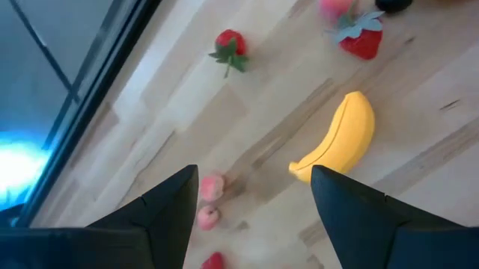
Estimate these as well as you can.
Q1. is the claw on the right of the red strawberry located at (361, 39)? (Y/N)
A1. N.

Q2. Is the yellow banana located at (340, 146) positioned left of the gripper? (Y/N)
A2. N.

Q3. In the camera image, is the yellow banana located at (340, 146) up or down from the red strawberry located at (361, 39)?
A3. Down.

